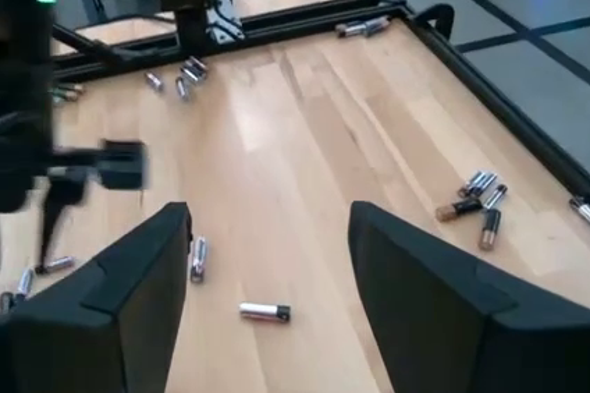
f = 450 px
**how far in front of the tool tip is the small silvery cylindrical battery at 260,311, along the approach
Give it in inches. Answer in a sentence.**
The forward distance from the fingertips along the approach axis to the small silvery cylindrical battery at 260,311 is 10.2 in.

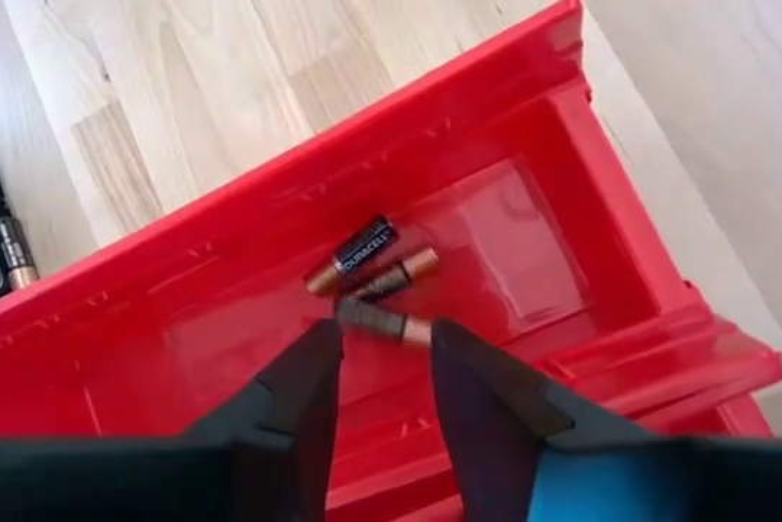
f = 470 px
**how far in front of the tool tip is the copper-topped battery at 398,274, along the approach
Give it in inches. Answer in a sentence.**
The forward distance from the fingertips along the approach axis to the copper-topped battery at 398,274 is 4.3 in.

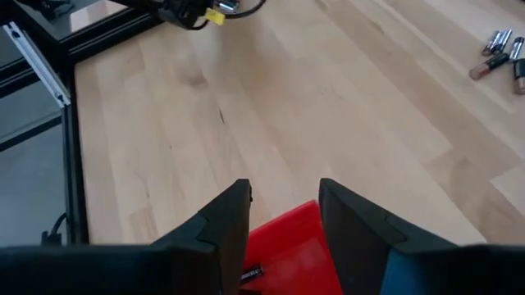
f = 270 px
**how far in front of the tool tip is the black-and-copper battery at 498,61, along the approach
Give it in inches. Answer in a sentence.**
The forward distance from the fingertips along the approach axis to the black-and-copper battery at 498,61 is 10.7 in.

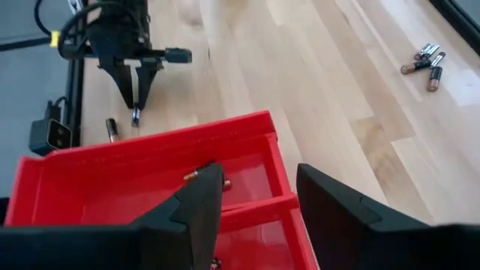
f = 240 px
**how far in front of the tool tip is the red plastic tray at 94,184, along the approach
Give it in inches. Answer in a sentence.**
The forward distance from the fingertips along the approach axis to the red plastic tray at 94,184 is 7.5 in.

